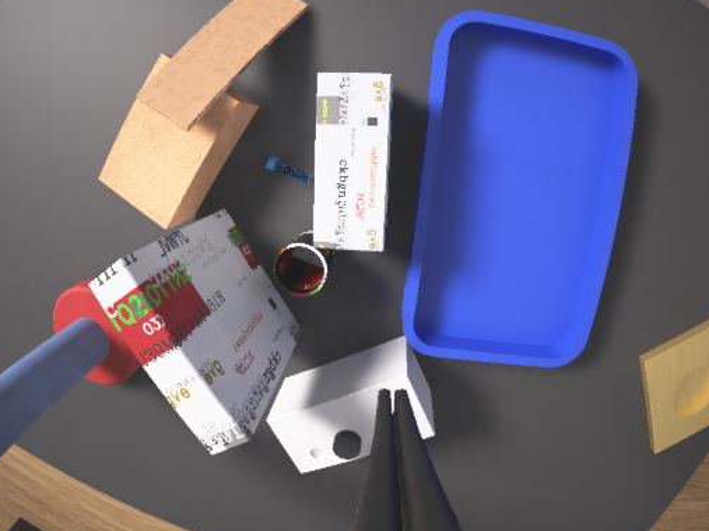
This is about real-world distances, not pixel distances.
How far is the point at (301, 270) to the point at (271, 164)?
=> approximately 73 mm
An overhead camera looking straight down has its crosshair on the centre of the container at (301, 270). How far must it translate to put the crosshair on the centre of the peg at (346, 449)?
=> approximately 116 mm
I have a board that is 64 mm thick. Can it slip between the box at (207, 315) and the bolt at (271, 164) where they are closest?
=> nope
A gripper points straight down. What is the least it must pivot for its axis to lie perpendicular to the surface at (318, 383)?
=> approximately 90°
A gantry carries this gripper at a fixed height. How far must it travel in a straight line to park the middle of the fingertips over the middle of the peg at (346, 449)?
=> approximately 126 mm
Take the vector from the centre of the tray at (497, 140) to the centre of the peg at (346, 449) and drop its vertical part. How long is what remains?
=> approximately 188 mm
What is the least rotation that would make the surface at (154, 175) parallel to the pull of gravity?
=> approximately 90°
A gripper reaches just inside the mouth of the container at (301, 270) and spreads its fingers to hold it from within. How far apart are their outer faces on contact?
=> approximately 30 mm
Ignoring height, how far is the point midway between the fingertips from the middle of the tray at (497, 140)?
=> approximately 85 mm
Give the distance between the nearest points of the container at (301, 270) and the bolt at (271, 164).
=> approximately 32 mm
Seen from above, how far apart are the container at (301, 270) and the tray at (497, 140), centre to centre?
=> approximately 142 mm
